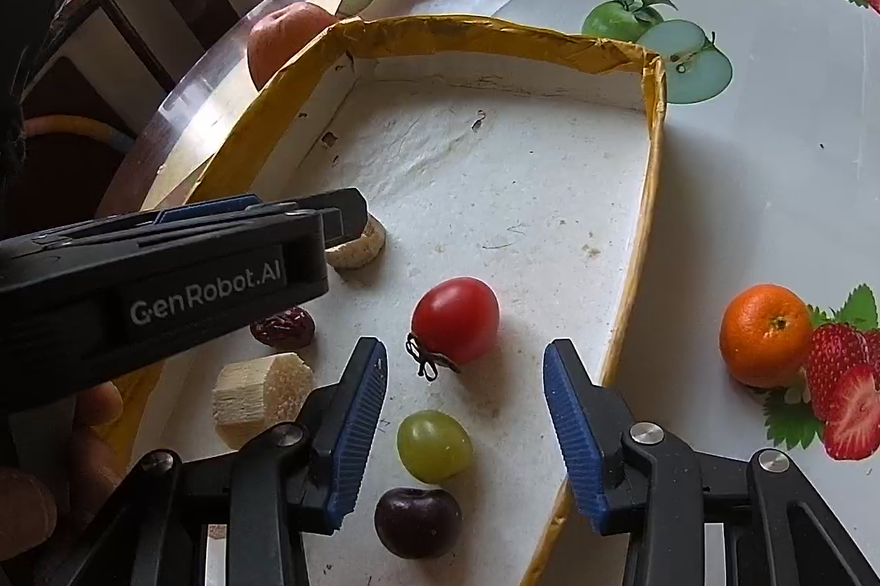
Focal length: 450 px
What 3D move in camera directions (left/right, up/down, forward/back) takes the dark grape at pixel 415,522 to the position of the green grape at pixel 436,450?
Right 6 millimeters, up 20 millimeters and forward 14 millimeters.
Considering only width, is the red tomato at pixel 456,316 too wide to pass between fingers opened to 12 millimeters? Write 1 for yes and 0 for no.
1
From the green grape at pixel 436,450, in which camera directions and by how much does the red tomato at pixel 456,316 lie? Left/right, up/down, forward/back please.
Right 6 millimeters, up 42 millimeters and forward 16 millimeters.
